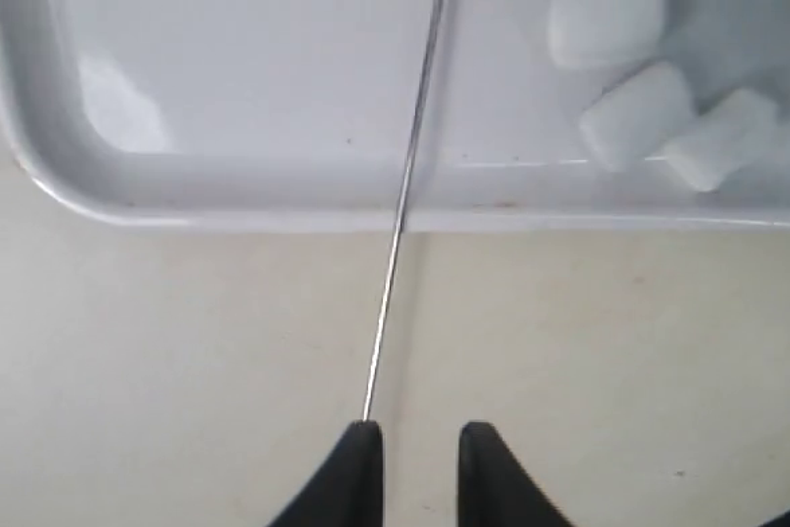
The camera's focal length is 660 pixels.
In the gripper's forward direction, the gap from the tips to the skewer seen at (399, 227) measures 3.9 inches.
Measured left/right from the fingertips, the skewer seen at (399, 227) sits 0.3 inches to the left.
